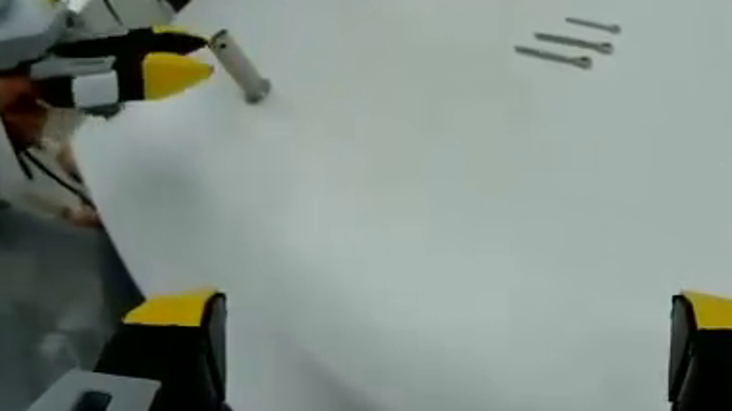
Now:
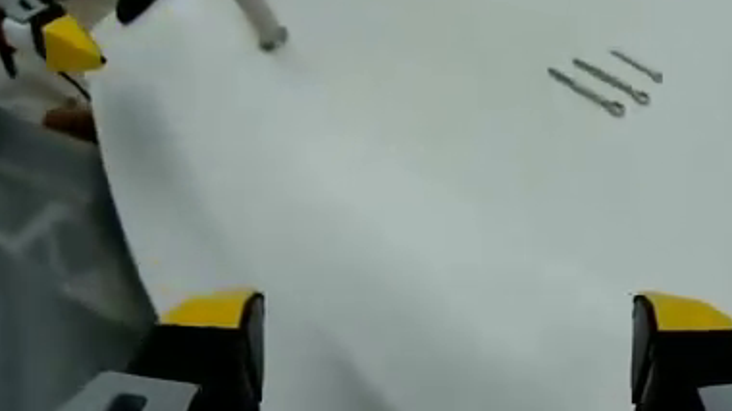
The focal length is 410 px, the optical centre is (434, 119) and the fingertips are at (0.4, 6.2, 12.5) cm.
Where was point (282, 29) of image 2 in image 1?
[264, 81]
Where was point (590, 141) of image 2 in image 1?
[564, 101]
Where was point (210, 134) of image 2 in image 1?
[214, 183]
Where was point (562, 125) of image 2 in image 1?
[539, 89]
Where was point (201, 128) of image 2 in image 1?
[203, 181]
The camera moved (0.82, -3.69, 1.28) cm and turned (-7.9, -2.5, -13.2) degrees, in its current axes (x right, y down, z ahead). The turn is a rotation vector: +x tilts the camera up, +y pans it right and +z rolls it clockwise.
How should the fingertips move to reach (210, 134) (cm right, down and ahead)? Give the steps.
Match in image 1: (214, 183)
Lens distortion: significant, but it mostly cancels in the depth
With the camera's turn undone = (214, 183) rotated by (7.9, 2.5, 13.2) degrees = (235, 77)
Shift in y = 77 − 134 = -57 px
Pixels from centre = 77 − 119 = -42 px
Depth = (focal length × move down − pixels from centre × move ahead) ÷ shift = (410 × (-3.69) − (-42) × 1.28) ÷ (-57) = (-1512.9 − (-53.76)) ÷ (-57) = -1459.14 ÷ (-57) = 25.6 cm
Right of the camera ≈ -15.7 cm
Down from the camera ≈ 1.0 cm
From the fingertips = (right, down, depth) − fingertips = (-15.7, 1.0, 25.6) − (0.4, 6.2, 12.5) = (-16.1, -5.2, 13.1) cm
Would closing now pinch that exact spot? no
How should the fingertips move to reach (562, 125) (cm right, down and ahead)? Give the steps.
Match in image 1: (539, 89)
Lens distortion: small
With the camera's turn undone = (539, 89) rotated by (7.9, 2.5, 13.2) degrees = (571, 59)
Shift in y = 59 − 125 = -66 px
Pixels from centre = 59 − 119 = -60 px
Depth = (focal length × move down − pixels from centre × move ahead) ÷ shift = (410 × (-3.69) − (-60) × 1.28) ÷ (-66) = (-1512.9 − (-76.8)) ÷ (-66) = -1436.1 ÷ (-66) = 21.8 cm
Right of the camera ≈ 7.0 cm
Down from the camera ≈ 0.3 cm
From the fingertips = (right, down, depth) − fingertips = (7.0, 0.3, 21.8) − (0.4, 6.2, 12.5) = (6.6, -5.9, 9.3) cm
Would closing now pinch that exact spot? no
